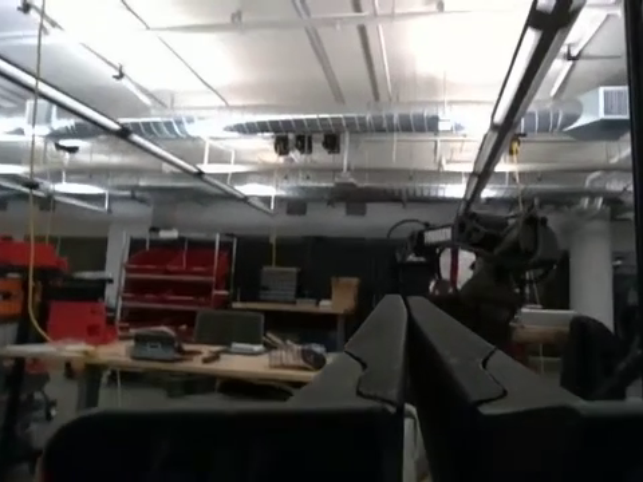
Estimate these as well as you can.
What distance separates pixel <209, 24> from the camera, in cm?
337.5 centimeters.

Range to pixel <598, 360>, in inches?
76.6 inches.

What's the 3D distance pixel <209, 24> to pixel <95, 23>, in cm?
87.6 centimeters.

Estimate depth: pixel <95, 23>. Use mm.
3483 millimeters.

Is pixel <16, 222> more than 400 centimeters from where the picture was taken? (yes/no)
Yes.

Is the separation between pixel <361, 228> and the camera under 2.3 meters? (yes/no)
No.

